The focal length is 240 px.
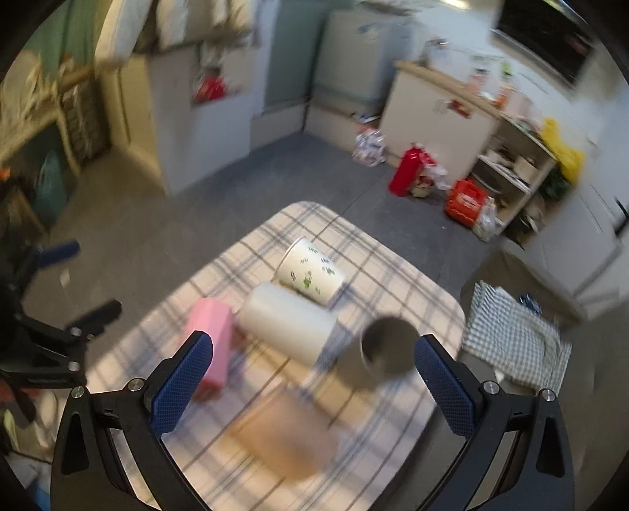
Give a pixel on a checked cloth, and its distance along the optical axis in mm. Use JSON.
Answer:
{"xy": [514, 342], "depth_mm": 545}

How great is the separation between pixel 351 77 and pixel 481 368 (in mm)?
1745

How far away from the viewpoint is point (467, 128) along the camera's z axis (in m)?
1.15

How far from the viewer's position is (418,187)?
141.3 cm

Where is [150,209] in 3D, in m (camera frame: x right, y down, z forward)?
(-0.864, -0.283, 1.042)

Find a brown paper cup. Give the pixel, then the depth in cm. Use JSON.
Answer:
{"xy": [287, 436], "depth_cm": 17.3}

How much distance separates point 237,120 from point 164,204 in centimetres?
63.0

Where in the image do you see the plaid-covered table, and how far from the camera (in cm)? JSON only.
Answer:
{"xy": [396, 275], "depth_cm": 40.2}

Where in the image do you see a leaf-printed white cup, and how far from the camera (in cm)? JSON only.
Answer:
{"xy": [311, 271], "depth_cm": 30.9}

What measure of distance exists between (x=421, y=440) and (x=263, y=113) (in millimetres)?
1795

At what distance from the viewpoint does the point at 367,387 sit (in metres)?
0.25

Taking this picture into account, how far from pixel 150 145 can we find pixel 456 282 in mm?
1858

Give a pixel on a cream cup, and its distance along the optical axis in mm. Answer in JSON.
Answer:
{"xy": [287, 326], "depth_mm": 248}

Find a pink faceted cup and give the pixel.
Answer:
(215,337)

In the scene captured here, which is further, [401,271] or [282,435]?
[401,271]

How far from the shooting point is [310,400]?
0.870 ft

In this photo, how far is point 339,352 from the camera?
30.9 centimetres

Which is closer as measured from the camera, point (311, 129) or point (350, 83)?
point (350, 83)

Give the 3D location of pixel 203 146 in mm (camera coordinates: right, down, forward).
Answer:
(-601, -630, 1101)

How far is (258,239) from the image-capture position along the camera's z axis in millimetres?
394

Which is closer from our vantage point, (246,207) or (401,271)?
(401,271)

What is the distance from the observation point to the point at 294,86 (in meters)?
1.39

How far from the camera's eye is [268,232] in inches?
16.02
